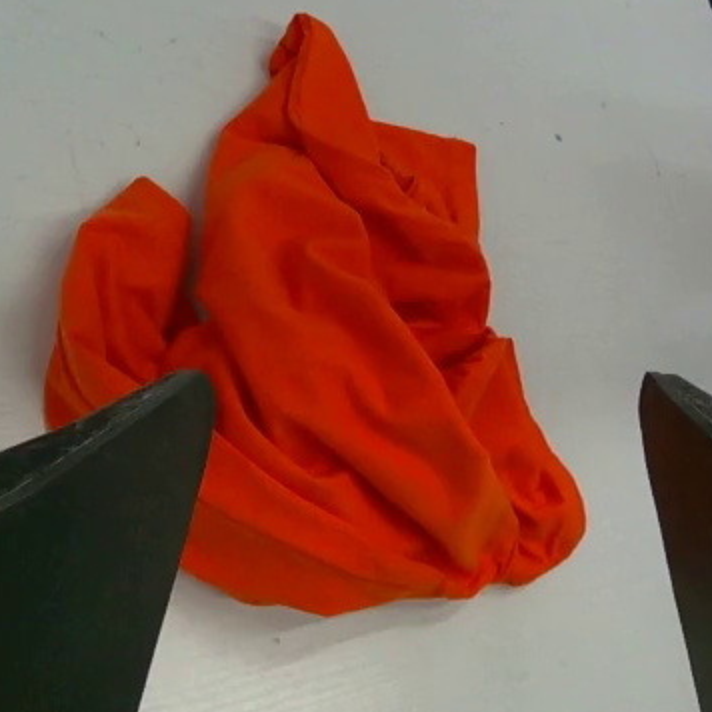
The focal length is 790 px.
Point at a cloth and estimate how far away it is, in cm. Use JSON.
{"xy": [383, 469], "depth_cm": 34.4}
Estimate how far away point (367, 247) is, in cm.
38.3
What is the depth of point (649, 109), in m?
0.673
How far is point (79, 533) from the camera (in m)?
0.098
